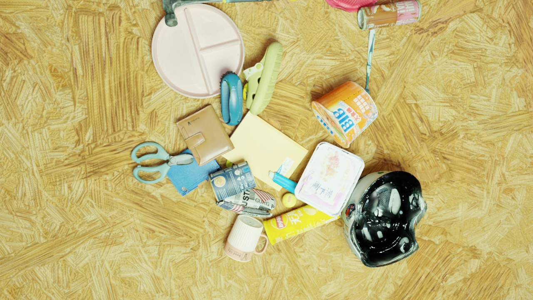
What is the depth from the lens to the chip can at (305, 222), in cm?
108.1
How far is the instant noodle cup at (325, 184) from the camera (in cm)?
103.5
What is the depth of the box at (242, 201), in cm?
106.6
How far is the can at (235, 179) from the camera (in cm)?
100.2
